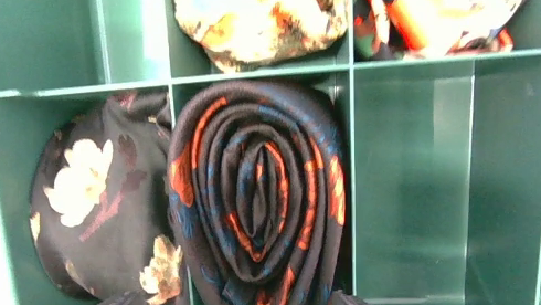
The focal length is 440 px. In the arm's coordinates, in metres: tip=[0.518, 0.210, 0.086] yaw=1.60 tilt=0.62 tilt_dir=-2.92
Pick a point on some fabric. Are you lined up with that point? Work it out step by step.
Fabric: at (257, 186)
Where the gripper would land if lowered straight down: (231, 267)
Error right in the picture ≈ 0.009 m
Error up in the picture ≈ 0.027 m
Picture right, in the arm's axes = (cos(yaw), sin(yaw)) = (cos(1.60), sin(1.60)) = (-0.029, 1.000)
Picture up, in the arm's axes = (-sin(yaw), cos(yaw)) = (-1.000, -0.029)
Move = error right * picture right + error up * picture up = 0.009 * (-0.029, 1.000) + 0.027 * (-1.000, -0.029) = (-0.027, 0.008) m
New position = tip + move = (0.518, 0.210) + (-0.027, 0.008) = (0.491, 0.218) m
Length of the move = sqrt((-0.027)^2 + 0.008^2) = 0.028 m
Lined up (within 0.02 m)? 0.028 >= 0.02, so no
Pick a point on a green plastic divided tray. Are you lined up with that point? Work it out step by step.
Green plastic divided tray: at (468, 231)
Where the gripper would land if lowered straight down: (231, 267)
Error right in the picture ≈ 0.101 m
Error up in the picture ≈ 0.000 m
Picture right, in the arm's axes = (cos(yaw), sin(yaw)) = (cos(1.60), sin(1.60)) = (-0.029, 1.000)
Picture up, in the arm's axes = (-sin(yaw), cos(yaw)) = (-1.000, -0.029)
Move = error right * picture right + error up * picture up = 0.101 * (-0.029, 1.000) + 0.000 * (-1.000, -0.029) = (-0.003, 0.101) m
New position = tip + move = (0.518, 0.210) + (-0.003, 0.101) = (0.515, 0.311) m
Length of the move = sqrt((-0.003)^2 + 0.101^2) = 0.101 m
Lined up (within 0.02 m)? 0.101 >= 0.02, so no
